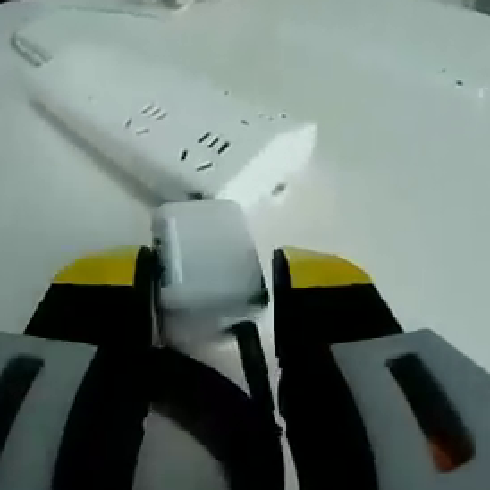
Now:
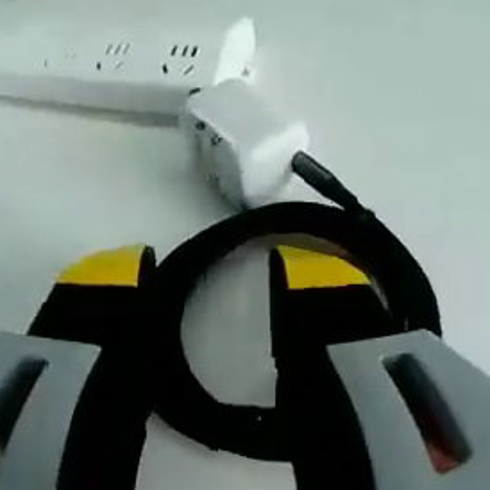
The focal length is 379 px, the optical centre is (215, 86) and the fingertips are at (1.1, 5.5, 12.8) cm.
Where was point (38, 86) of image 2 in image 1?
[73, 116]
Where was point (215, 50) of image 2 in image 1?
[248, 153]
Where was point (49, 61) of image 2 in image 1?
[93, 97]
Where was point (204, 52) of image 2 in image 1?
[234, 152]
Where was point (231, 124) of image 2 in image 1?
[186, 257]
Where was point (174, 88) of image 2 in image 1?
[180, 175]
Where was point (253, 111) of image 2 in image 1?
[220, 250]
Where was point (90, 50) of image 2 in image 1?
[131, 102]
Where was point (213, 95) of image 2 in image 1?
[195, 213]
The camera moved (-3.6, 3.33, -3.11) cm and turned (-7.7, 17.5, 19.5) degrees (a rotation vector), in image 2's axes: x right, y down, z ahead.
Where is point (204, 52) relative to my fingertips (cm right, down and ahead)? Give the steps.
Same point in image 1: (234, 152)
Lens distortion: small
Without the rotation = (234, 152) rotated by (7.7, -17.5, -19.5) degrees = (132, 112)
Disparity in x = 132 - 204 = -72 px
Pixels from centre = 132 - 215 = -83 px
Depth = (focal length · move right - pixels from centre · move ahead) / disparity = (379 · (-3.6) - (-83) · (-3.11)) / (-72) = (-1364.4 - 258.13) / (-72) = -1622.53 / (-72) = 22.5 cm
Right of the camera = (x - centre x) · depth / focal length = (204 - 215) · 22.5 / 379 = -0.7 cm
Down from the camera = (y - centre y) · depth / focal length = (52 - 86) · 22.5 / 379 = -2.0 cm
Offset = (right, down, depth) - fingertips = (-0.7, -2.0, 22.5) - (1.1, 5.5, 12.8) = (-1.8, -7.5, 9.7) cm
Between the fingers? no
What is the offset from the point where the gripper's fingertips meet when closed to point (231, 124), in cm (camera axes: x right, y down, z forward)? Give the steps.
Same point in image 1: (186, 257)
Lens distortion: significant, but it mostly cancels in the depth
Without the rotation = (186, 257) rotated by (7.7, -17.5, -19.5) degrees = (122, 225)
Disparity in x = 122 - 231 = -109 px
Pixels from centre = 122 - 215 = -93 px
Depth = (focal length · move right - pixels from centre · move ahead) / disparity = (379 · (-3.6) - (-93) · (-3.11)) / (-109) = (-1364.4 - 289.23) / (-109) = -1653.63 / (-109) = 15.2 cm
Right of the camera = (x - centre x) · depth / focal length = (231 - 215) · 15.2 / 379 = 0.6 cm
Down from the camera = (y - centre y) · depth / focal length = (124 - 86) · 15.2 / 379 = 1.5 cm
Offset = (right, down, depth) - fingertips = (0.6, 1.5, 15.2) - (1.1, 5.5, 12.8) = (-0.5, -4.0, 2.4) cm
Between the fingers? no
